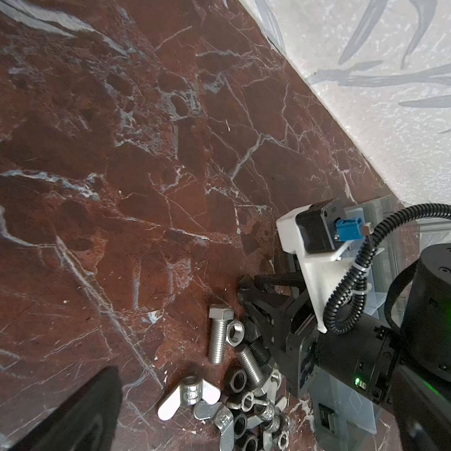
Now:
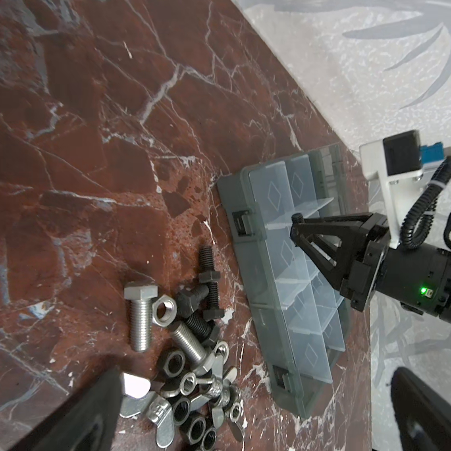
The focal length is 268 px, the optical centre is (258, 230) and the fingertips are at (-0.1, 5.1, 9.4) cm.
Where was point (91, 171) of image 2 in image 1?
[196, 215]
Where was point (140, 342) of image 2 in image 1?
[216, 356]
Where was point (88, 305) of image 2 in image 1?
[183, 318]
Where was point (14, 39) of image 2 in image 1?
[162, 124]
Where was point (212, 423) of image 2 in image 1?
[262, 446]
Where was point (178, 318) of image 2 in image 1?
[244, 341]
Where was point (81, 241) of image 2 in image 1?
[184, 267]
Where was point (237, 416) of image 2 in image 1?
[285, 444]
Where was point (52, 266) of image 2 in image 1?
[164, 285]
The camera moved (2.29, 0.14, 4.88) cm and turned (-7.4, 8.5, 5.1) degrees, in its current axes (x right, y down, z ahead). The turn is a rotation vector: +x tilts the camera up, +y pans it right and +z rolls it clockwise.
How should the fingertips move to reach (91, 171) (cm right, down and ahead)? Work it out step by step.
In image 1: (196, 215)
Lens distortion: small
With the camera's turn undone = (196, 215) rotated by (7.4, -8.5, -5.1) degrees = (148, 186)
Parallax in x = 148 - 91 = 57 px
Pixels from centre = 148 - 258 = -110 px
Depth = (focal length * move right - pixels from centre * move ahead) / parallax = (268 * 2.29 - (-110) * 4.88) / 57 = (613.72 - (-536.8)) / 57 = 1150.52 / 57 = 20.2 cm
Right of the camera ≈ -12.7 cm
Down from the camera ≈ -4.2 cm
Offset = (right, down, depth) - fingertips = (-12.7, -4.2, 20.2) - (-0.1, 5.1, 9.4) = (-12.6, -9.3, 10.8) cm
If I closed now, would that point be between the fingertips? no
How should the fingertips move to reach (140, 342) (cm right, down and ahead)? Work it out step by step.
In image 1: (216, 356)
Lens distortion: small
With the camera's turn undone = (216, 356) rotated by (7.4, -8.5, -5.1) degrees = (187, 324)
Parallax in x = 187 - 140 = 47 px
Pixels from centre = 187 - 258 = -71 px
Depth = (focal length * move right - pixels from centre * move ahead) / parallax = (268 * 2.29 - (-71) * 4.88) / 47 = (613.72 - (-346.48)) / 47 = 960.2 / 47 = 20.4 cm
Right of the camera ≈ -9.0 cm
Down from the camera ≈ 8.0 cm
Offset = (right, down, depth) - fingertips = (-9.0, 8.0, 20.4) - (-0.1, 5.1, 9.4) = (-8.9, 2.9, 11.0) cm
If I closed now, would that point be between the fingertips? no
